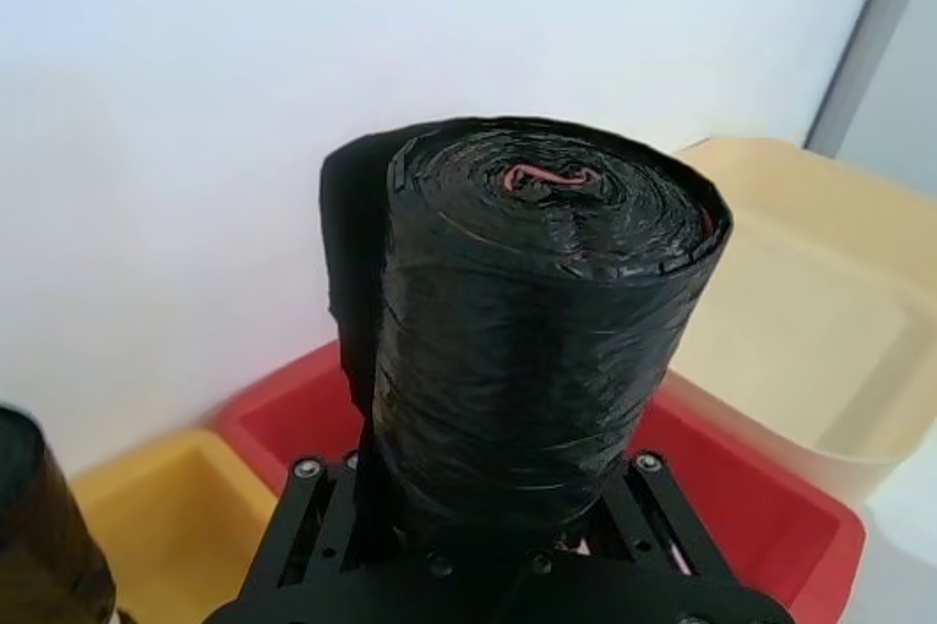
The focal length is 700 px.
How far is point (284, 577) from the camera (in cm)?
12.3
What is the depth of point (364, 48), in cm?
27.3
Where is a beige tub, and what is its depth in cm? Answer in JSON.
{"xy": [830, 342], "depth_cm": 54.6}
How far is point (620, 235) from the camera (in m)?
0.09
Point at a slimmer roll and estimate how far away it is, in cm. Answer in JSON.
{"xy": [554, 247], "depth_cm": 8.9}
